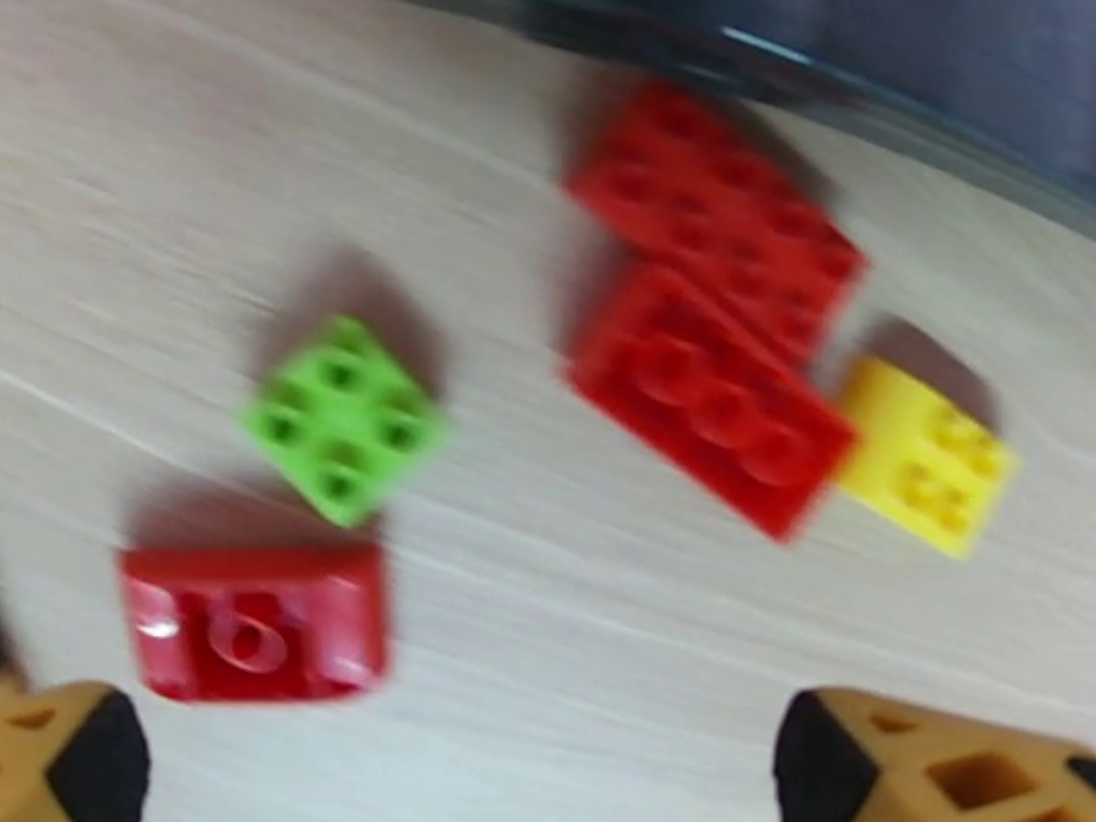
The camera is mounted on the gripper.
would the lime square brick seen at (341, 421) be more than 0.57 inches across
yep

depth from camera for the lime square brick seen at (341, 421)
6.7 inches

